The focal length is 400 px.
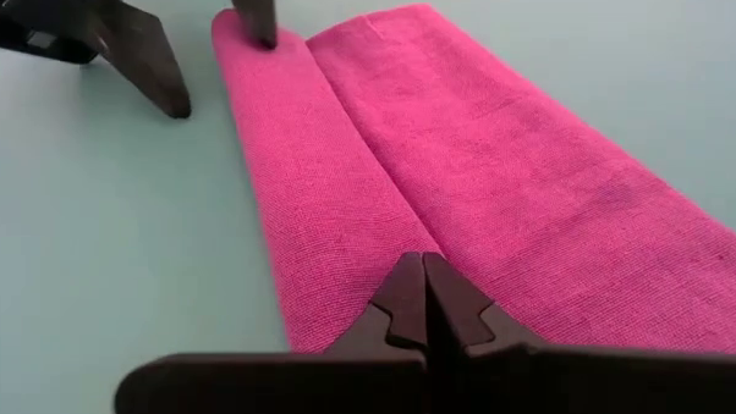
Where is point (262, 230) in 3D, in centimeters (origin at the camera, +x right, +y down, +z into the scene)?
(-4.0, 0.9, 15.3)

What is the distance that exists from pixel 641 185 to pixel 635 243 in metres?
0.026

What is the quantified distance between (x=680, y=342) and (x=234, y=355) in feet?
0.473

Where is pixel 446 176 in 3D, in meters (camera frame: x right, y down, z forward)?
(0.034, -0.013, 0.168)

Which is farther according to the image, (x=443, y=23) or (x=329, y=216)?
(x=443, y=23)

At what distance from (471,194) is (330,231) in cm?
5.9

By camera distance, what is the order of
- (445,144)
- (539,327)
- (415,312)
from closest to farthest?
(415,312) < (539,327) < (445,144)

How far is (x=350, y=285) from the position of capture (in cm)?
13.5

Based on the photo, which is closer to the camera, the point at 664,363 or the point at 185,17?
the point at 664,363

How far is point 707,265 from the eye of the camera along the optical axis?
0.436ft

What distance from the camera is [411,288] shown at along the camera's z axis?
3.20 inches

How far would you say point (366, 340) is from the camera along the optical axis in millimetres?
62

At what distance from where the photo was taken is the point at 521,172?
0.163m

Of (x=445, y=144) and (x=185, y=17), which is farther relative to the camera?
(x=185, y=17)

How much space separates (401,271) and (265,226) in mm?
78

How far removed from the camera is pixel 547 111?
0.576 ft

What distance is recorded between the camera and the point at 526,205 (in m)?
0.154

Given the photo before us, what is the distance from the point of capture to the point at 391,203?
0.506ft

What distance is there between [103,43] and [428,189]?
6.16 inches

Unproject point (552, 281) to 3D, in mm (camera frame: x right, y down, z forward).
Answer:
(65, 26, 137)

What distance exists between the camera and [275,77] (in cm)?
20.4

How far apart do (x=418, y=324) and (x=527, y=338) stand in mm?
17

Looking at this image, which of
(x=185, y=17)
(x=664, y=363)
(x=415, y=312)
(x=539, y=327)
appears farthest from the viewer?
(x=185, y=17)
